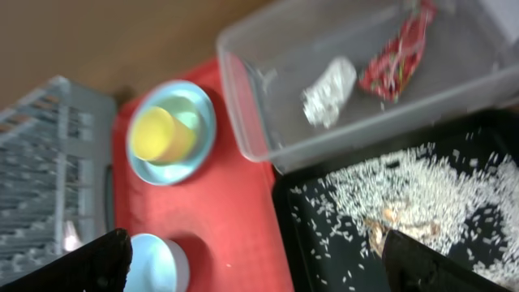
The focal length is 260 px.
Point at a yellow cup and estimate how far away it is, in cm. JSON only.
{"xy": [163, 140], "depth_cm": 35.7}
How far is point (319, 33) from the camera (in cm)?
38.5
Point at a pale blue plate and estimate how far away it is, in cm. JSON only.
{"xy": [179, 96], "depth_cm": 46.7}
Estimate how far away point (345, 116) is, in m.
0.357
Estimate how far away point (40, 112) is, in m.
0.556
